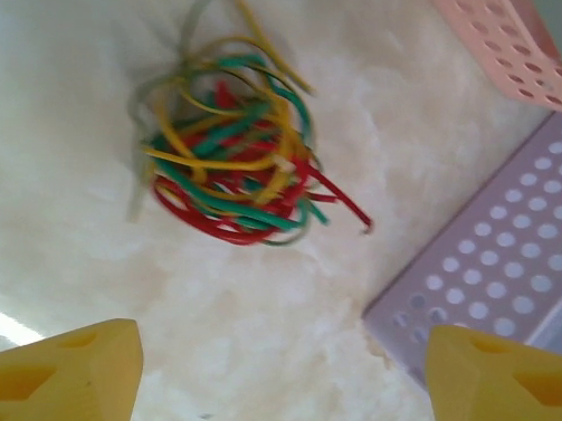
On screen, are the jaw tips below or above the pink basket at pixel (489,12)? Below
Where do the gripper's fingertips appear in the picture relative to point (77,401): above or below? Above
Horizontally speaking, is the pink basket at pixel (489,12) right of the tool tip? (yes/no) Yes
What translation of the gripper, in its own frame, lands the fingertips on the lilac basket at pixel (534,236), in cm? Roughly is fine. Right 14 centimetres, down 6 centimetres, forward 14 centimetres
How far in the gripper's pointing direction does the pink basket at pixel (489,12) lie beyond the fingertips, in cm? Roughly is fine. About 12 centimetres
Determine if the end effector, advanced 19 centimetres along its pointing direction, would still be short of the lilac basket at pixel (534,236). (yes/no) No
